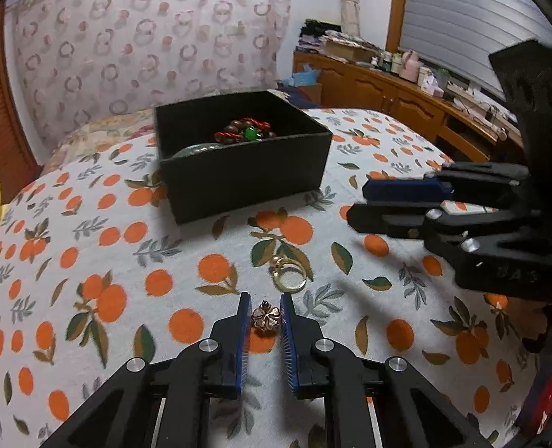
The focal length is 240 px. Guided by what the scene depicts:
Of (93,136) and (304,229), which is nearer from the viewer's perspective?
(304,229)

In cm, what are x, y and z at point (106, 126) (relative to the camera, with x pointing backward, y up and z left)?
(-93.9, 52.9, 87.0)

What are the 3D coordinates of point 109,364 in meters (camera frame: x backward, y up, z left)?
(-0.093, -0.078, 0.094)

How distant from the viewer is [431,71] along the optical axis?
111.7 centimetres

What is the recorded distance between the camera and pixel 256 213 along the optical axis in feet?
0.608

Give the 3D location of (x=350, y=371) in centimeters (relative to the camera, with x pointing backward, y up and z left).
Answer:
(-6.3, -4.6, -2.4)

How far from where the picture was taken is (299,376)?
2.62 inches

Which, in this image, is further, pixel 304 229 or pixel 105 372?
pixel 304 229

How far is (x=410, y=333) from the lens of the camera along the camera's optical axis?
0.124 meters

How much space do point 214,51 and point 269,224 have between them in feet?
6.743

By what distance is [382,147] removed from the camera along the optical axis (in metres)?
0.298

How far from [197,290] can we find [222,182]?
74mm

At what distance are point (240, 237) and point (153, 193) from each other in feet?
0.318

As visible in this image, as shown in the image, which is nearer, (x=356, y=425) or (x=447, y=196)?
(x=356, y=425)

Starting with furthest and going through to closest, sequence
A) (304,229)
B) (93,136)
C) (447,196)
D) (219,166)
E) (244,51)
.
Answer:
(244,51) → (93,136) → (304,229) → (219,166) → (447,196)

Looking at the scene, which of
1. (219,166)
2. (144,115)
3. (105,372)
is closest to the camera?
(105,372)

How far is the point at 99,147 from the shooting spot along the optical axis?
0.802 metres

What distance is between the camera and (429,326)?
127 millimetres

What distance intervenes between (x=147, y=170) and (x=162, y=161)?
115 mm

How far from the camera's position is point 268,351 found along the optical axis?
4.50 inches

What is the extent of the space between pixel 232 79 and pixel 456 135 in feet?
5.817

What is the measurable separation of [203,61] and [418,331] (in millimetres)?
2152

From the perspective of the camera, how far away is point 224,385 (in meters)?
0.062
